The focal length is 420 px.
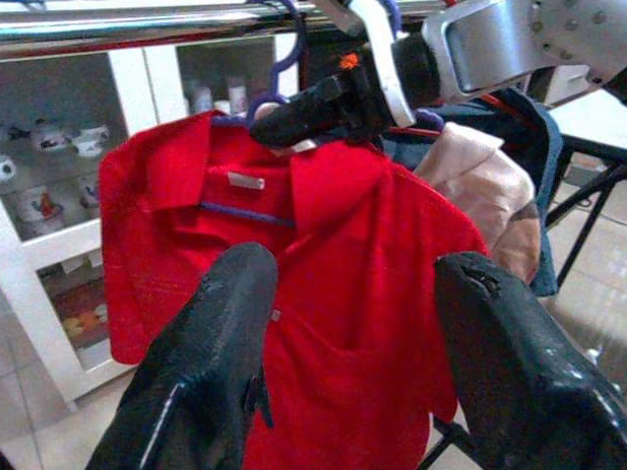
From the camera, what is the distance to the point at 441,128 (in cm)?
36.8

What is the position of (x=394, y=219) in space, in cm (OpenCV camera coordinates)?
(6.7, -1.2, 33.8)

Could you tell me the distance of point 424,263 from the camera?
340 millimetres

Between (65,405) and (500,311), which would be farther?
(65,405)

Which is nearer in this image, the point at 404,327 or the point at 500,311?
the point at 500,311

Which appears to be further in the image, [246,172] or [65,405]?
[65,405]

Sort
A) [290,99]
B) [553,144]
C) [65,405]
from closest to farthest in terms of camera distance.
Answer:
[290,99] < [553,144] < [65,405]

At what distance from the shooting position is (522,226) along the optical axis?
0.396 metres

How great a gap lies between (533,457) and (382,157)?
10.43 inches

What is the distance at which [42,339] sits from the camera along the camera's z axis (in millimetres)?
854

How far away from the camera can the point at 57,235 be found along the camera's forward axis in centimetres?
80.1

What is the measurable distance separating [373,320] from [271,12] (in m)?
0.257

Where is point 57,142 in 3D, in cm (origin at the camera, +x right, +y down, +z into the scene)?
(-46.8, -16.9, 75.5)

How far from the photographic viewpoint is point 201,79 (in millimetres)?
887

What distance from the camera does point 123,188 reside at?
36.0cm

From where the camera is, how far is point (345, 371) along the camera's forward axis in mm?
400

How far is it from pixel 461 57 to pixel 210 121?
0.623 ft

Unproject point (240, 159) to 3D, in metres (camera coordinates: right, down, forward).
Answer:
(-0.061, -0.063, 0.344)

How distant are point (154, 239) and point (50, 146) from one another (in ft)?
1.720

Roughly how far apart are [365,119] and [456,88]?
5.8 centimetres

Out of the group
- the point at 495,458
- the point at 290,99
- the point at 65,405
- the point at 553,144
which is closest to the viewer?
the point at 495,458

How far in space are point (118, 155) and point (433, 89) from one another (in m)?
0.256

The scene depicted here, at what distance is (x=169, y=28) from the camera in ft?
0.737
